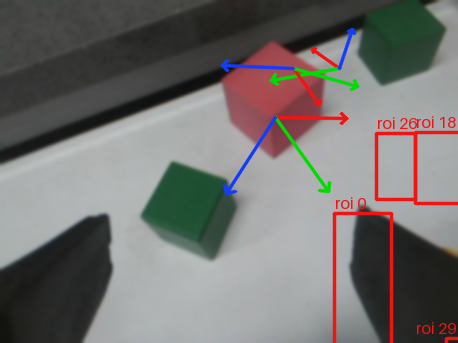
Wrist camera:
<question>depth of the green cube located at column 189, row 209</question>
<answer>246 millimeters</answer>
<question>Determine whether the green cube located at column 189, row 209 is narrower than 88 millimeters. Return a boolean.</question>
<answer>True</answer>
